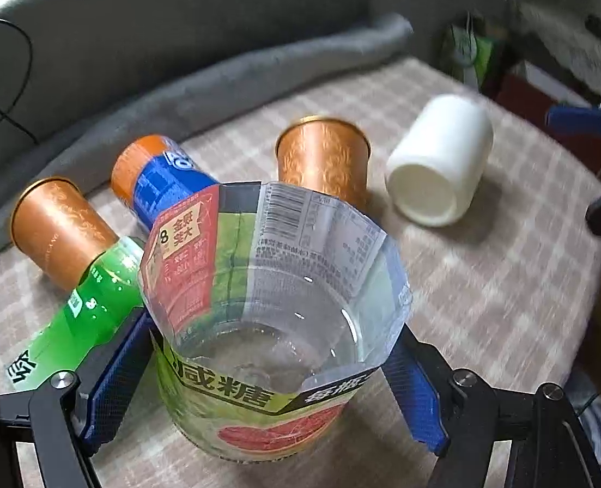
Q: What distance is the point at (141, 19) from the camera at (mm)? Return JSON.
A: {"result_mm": 235}
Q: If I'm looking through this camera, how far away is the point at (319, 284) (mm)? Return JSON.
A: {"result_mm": 134}
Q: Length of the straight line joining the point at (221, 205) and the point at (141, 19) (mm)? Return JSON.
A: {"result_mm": 254}
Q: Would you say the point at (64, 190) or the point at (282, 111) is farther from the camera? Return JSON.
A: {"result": "point at (282, 111)"}
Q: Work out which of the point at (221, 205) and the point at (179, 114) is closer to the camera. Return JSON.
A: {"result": "point at (221, 205)"}
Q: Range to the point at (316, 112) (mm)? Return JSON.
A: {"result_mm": 343}
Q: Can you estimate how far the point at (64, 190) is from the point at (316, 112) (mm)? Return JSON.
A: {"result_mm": 261}
